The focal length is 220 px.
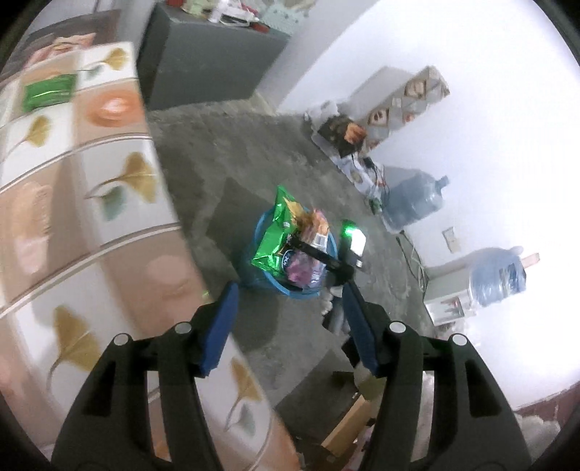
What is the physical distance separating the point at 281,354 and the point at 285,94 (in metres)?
1.175

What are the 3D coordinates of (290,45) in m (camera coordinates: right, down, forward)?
(-0.005, -0.938, 0.838)

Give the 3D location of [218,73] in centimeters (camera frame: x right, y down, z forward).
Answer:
(-30.3, -64.6, 71.2)

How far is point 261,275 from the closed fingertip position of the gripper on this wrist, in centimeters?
40.1

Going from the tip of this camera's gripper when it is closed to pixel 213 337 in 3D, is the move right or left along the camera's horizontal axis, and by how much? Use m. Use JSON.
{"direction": "left", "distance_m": 0.030}

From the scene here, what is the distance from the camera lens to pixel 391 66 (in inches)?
41.71

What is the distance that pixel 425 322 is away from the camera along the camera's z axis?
1223 mm

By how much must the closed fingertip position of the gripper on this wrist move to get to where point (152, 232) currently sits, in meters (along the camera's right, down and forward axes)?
(-0.103, -0.034, 0.011)

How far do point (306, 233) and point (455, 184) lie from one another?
1.173 meters

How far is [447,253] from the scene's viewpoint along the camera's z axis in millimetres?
1308

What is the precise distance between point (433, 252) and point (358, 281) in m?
1.346

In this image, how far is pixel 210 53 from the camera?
58.2cm

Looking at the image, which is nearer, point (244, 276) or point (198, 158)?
point (244, 276)

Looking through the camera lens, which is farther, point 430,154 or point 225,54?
point 430,154

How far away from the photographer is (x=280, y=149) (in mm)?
1015

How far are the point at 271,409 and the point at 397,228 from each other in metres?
1.368

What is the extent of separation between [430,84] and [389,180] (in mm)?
718

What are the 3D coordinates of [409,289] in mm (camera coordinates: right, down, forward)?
(742, 367, 1233)

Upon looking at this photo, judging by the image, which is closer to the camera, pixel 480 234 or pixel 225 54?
pixel 225 54

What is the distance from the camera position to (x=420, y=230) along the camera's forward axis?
1.387 metres

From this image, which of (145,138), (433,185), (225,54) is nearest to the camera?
(145,138)

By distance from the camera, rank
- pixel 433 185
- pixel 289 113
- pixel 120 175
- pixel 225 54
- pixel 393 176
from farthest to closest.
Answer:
pixel 393 176 > pixel 289 113 > pixel 433 185 > pixel 225 54 > pixel 120 175

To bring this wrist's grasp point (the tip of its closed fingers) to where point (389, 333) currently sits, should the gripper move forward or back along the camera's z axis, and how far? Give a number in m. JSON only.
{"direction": "back", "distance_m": 0.059}

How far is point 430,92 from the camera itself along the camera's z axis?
841 millimetres

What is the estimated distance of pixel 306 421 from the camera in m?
0.568

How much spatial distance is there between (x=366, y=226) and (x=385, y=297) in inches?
15.82

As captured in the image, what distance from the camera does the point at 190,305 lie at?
5.65 inches
